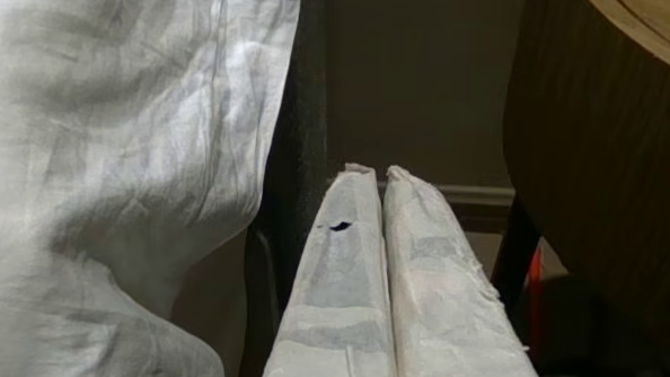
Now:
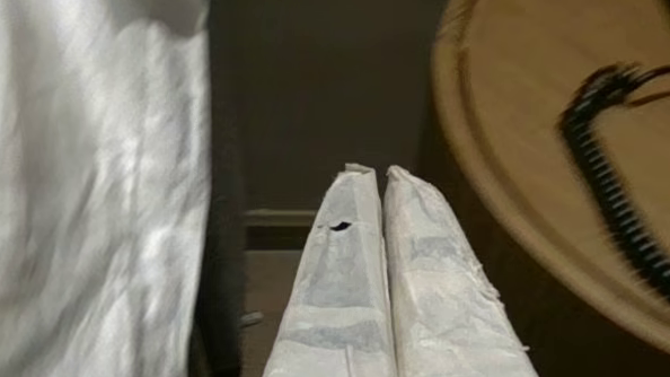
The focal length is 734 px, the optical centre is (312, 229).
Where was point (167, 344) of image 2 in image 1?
[248, 154]
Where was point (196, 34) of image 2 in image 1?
out of view
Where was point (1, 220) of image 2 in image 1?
out of view
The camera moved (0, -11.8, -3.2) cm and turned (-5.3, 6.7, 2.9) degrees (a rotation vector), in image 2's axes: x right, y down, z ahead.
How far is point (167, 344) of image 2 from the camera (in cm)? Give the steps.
Match in image 1: (248, 154)
Lens distortion: small
Without the rotation = (248, 154) rotated by (5.3, -6.7, -2.9) degrees = (153, 88)
Disparity in y = 88 - 344 = -256 px
Pixels from centre = 88 - 229 = -141 px
Depth = (focal length * move down - pixels from centre * move ahead) / disparity = (734 * (-11.8) - (-141) * (-3.2)) / (-256) = (-8661.2 - 451.2) / (-256) = -9112.4 / (-256) = 35.6 cm
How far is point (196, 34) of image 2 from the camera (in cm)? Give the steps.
Match in image 1: out of view, so can't triangulate
Estimated depth: about 36.2 cm
